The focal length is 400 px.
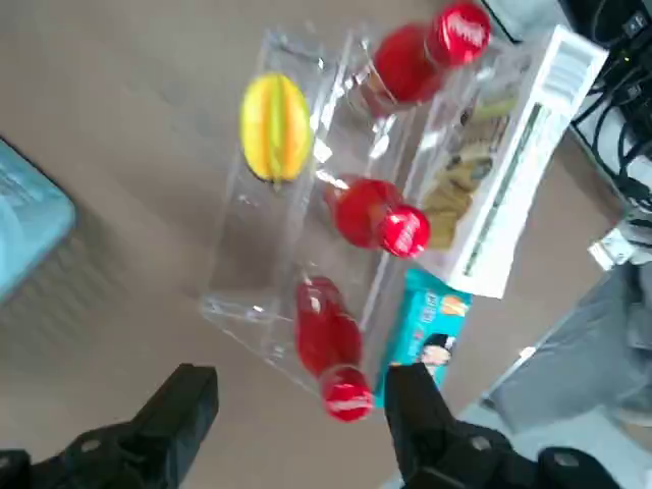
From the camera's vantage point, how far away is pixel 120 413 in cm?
47.9

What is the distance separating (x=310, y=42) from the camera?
0.42 metres

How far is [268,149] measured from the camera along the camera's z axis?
0.39 meters

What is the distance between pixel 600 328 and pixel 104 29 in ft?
3.57

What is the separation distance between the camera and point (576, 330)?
0.91 m

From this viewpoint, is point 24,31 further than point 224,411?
No

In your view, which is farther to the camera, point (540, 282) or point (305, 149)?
point (540, 282)

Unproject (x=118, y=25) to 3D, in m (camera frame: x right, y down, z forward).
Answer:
(-0.213, -0.225, 0.394)

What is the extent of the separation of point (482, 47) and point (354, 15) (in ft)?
0.86

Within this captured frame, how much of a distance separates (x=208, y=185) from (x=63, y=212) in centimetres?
14.3

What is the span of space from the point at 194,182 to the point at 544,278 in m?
0.46

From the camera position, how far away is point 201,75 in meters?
0.41

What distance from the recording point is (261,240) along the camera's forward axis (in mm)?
459

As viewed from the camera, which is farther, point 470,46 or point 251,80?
point 251,80

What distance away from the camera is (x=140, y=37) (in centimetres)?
39.9

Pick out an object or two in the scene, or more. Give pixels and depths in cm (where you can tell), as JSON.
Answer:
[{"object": "teal snack packet", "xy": [419, 331], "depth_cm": 30.5}, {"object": "clear acrylic rack", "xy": [246, 246]}]

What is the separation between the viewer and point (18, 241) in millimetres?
271

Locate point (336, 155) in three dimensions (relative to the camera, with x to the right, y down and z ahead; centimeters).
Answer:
(0.9, -10.7, 45.0)
